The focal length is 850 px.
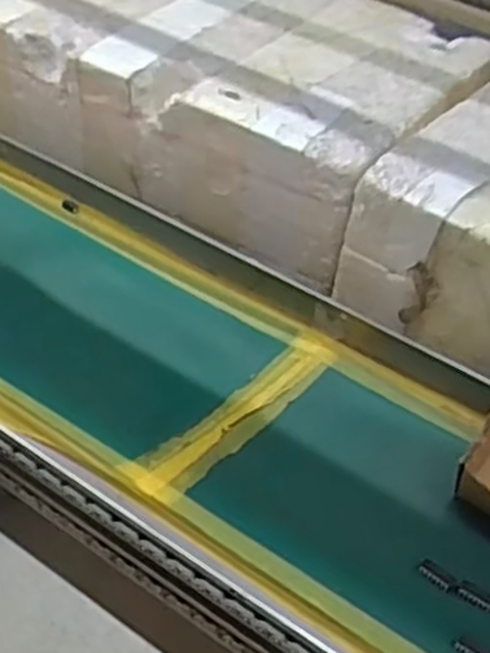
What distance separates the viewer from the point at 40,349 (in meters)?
0.553

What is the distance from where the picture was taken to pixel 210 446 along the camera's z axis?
475mm

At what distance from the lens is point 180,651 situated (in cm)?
49.1

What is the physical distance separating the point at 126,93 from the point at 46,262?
0.618 feet

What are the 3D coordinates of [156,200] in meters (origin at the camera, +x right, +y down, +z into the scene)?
(-0.077, -0.106, 0.751)

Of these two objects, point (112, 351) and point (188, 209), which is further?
point (188, 209)

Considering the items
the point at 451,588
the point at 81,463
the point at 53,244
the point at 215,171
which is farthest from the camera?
the point at 215,171

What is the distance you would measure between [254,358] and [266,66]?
30.1 cm

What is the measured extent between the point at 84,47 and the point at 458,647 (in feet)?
1.878

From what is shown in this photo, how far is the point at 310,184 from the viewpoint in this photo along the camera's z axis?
0.652 metres

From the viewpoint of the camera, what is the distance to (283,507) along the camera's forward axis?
451 mm

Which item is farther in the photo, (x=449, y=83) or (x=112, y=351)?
(x=449, y=83)

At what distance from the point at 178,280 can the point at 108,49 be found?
239 mm

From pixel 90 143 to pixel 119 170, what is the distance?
0.118ft

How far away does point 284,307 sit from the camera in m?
0.582

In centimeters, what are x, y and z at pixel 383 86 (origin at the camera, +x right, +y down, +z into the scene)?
(11.1, -19.2, 72.6)

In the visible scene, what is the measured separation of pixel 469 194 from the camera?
1.975 ft

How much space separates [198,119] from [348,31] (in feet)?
0.673

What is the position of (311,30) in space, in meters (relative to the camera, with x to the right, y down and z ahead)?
(0.059, -0.261, 0.805)

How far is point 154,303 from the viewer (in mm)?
586

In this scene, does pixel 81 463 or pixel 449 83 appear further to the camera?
pixel 449 83

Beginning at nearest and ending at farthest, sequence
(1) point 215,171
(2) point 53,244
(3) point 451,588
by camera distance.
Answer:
(3) point 451,588
(2) point 53,244
(1) point 215,171

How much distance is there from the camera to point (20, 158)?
0.705 metres
